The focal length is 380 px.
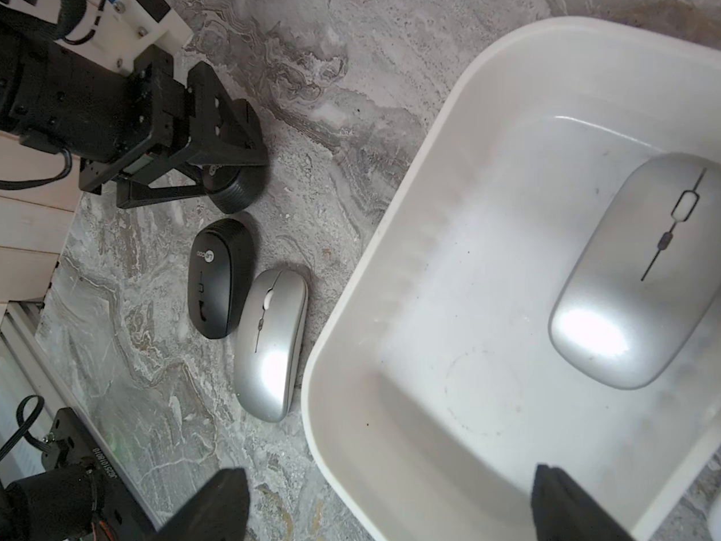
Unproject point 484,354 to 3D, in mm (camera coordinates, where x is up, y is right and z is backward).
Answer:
(-48, 77, -231)

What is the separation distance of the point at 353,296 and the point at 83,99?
0.187 meters

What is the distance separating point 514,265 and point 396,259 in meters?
0.073

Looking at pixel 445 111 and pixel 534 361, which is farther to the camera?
pixel 534 361

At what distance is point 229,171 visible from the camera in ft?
1.065

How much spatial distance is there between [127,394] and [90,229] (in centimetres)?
19.6

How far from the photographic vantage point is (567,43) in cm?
17.2

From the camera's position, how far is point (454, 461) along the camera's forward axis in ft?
0.770

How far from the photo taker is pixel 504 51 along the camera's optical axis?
0.591ft

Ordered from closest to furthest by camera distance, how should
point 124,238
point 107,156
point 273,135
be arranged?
point 107,156, point 273,135, point 124,238

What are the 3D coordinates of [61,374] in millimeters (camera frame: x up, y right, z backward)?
(-114, -348, -484)

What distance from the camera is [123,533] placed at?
0.379 metres

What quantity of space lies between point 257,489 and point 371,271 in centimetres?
21.3

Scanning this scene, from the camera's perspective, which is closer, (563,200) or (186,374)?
(563,200)

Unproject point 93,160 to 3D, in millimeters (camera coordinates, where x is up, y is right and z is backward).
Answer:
(66, -170, -264)

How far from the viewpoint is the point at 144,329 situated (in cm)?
41.3

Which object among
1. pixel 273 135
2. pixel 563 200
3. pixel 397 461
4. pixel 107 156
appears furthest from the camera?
pixel 273 135

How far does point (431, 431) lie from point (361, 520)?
0.071 m

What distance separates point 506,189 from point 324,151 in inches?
5.96

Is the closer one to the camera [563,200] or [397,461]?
[563,200]

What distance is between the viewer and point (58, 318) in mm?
502

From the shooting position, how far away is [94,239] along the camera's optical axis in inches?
18.91

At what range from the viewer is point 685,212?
169mm
